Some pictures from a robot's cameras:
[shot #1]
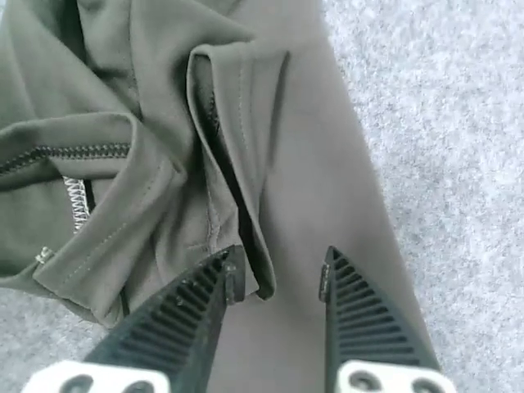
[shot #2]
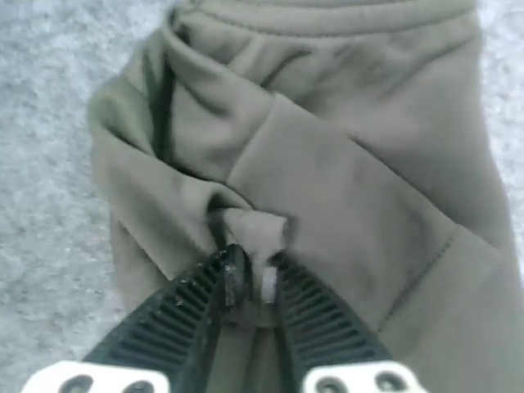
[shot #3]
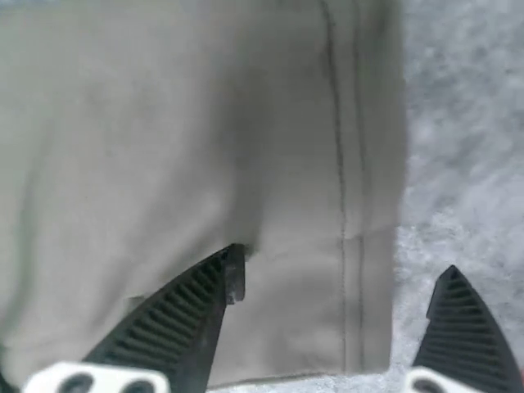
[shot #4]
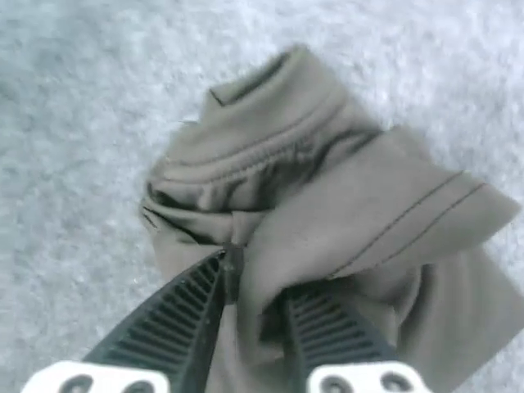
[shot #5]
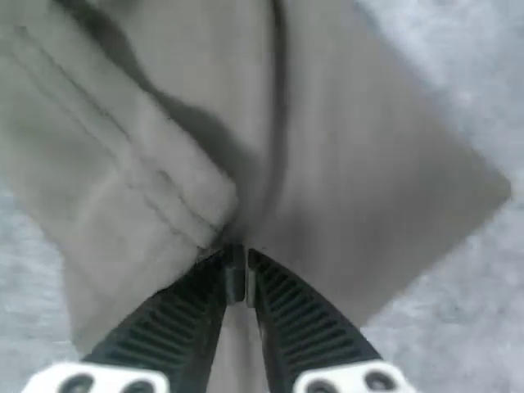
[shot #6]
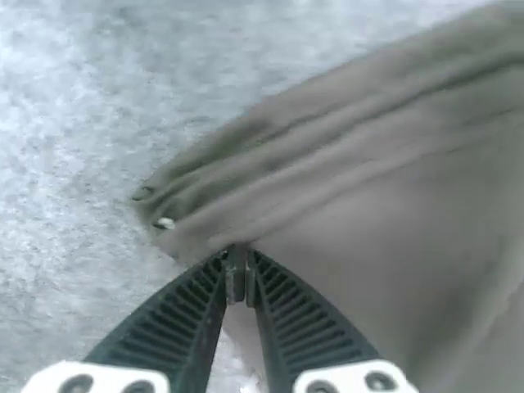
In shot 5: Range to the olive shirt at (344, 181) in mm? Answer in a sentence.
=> It's 139 millimetres away.
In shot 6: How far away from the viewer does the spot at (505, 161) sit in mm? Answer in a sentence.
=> The spot at (505, 161) sits about 141 millimetres away.
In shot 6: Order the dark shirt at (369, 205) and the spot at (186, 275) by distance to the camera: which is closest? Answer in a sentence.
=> The spot at (186, 275) is closer.
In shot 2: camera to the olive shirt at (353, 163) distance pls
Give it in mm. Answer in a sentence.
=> That's 123 millimetres.
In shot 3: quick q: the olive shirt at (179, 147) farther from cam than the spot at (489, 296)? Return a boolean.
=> false
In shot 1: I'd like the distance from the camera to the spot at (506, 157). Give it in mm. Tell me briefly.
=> 201 millimetres from the camera.
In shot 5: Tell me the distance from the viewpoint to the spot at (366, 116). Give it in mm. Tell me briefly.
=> 132 millimetres from the camera.
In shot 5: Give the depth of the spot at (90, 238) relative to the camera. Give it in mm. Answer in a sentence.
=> It's about 136 millimetres away.
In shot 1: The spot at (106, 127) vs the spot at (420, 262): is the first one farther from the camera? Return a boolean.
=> false
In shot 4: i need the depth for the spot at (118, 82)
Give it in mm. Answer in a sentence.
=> The depth is 154 millimetres.
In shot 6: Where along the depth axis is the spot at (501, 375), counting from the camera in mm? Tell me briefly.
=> About 175 millimetres.
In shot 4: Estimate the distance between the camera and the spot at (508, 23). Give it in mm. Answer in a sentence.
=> The spot at (508, 23) sits about 164 millimetres away.
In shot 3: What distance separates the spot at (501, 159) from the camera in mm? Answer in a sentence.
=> I'd estimate 125 millimetres.
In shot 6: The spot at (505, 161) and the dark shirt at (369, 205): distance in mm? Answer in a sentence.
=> That's roughly 54 millimetres.
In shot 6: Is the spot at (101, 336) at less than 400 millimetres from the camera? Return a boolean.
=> true
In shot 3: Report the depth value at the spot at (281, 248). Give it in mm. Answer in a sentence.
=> The spot at (281, 248) sits about 140 millimetres away.
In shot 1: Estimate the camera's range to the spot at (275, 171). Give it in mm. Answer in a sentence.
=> The depth is 175 millimetres.
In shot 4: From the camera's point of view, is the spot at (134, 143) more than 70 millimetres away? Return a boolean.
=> true
